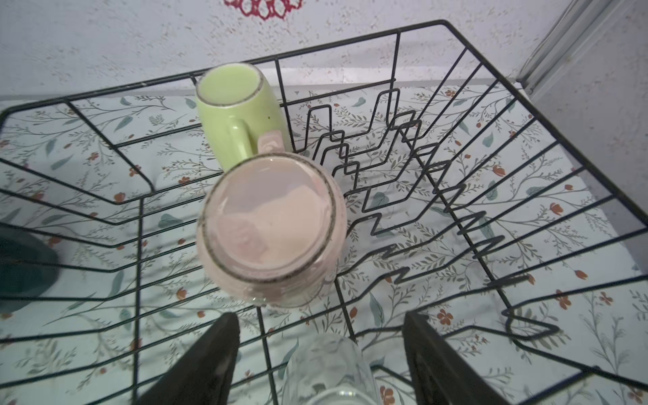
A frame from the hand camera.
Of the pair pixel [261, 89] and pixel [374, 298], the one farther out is pixel [374, 298].
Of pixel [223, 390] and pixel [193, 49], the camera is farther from pixel [193, 49].
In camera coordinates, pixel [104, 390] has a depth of 20 centimeters.
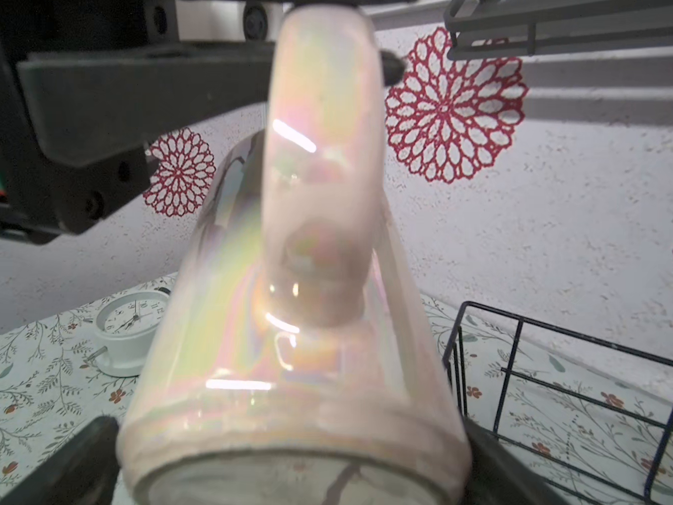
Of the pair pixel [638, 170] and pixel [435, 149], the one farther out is pixel [435, 149].
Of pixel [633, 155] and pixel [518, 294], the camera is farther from pixel [518, 294].
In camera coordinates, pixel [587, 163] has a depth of 46 centimeters.
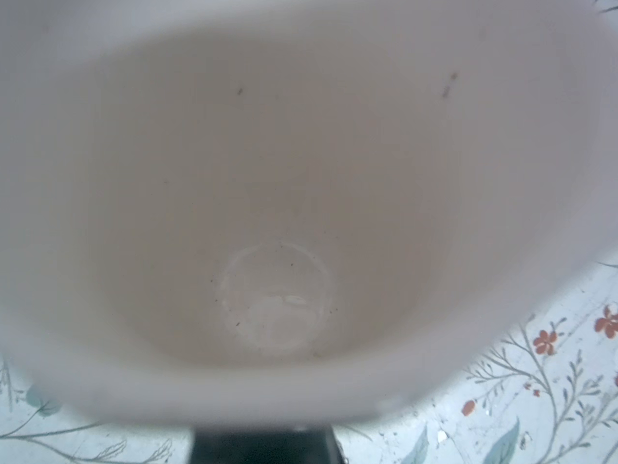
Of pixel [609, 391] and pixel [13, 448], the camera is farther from pixel [609, 391].
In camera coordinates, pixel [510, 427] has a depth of 18 centimeters.
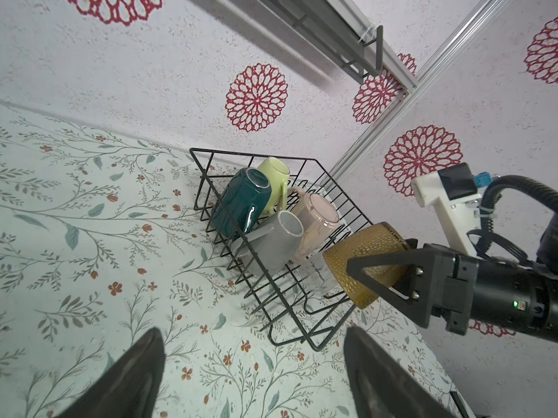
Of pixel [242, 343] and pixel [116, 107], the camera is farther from pixel [116, 107].
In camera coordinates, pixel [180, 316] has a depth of 32 centimeters.
